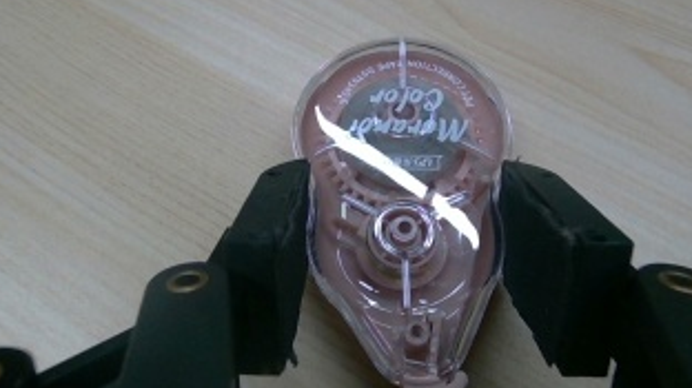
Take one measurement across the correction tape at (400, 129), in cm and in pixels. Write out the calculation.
True span ~ 6.7 cm
Edge pixels: (401, 41), (401, 384)
Apparent span = 384 - 41 = 343 px
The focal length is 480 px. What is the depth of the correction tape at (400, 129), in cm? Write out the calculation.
Depth = focal length * true span / apparent span = 480 * 6.7 / 343 = 9.4 cm
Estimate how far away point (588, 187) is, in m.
0.13
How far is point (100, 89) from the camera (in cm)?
13.8
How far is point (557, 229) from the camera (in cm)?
7.1
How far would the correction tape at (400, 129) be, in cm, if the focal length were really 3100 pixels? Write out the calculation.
Depth = focal length * true span / apparent span = 3100 * 6.7 / 343 = 60.6 cm
